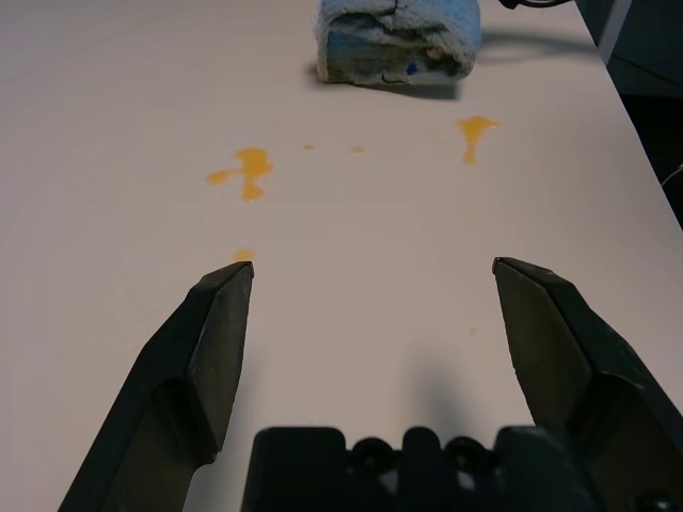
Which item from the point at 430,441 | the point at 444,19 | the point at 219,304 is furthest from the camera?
the point at 444,19

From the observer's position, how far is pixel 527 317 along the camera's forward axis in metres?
0.108

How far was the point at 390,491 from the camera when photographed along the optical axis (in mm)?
58

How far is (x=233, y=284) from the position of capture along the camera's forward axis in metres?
0.101

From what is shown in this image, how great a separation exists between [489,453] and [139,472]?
0.170ft

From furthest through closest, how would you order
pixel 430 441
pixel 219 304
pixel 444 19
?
pixel 444 19 → pixel 219 304 → pixel 430 441

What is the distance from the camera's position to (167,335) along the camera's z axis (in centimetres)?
8.0

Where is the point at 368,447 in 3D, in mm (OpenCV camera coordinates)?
(4, 29, 64)

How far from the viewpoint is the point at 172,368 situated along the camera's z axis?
0.237ft

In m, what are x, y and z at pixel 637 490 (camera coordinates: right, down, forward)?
(0.051, 0.040, 0.072)

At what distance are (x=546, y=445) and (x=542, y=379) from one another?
0.039m

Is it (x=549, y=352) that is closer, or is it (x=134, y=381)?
(x=134, y=381)

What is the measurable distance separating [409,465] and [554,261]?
18.6 cm

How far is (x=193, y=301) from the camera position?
0.089 meters

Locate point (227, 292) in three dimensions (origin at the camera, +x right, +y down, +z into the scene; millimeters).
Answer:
(-26, 8, 98)

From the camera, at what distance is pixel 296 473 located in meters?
0.061

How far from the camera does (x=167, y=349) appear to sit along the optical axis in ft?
0.250

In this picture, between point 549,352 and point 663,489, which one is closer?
point 663,489

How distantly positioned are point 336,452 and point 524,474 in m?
0.026

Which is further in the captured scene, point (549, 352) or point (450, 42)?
point (450, 42)

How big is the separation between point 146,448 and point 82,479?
1.0 cm

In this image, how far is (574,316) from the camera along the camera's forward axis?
93 mm

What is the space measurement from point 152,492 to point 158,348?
0.077ft
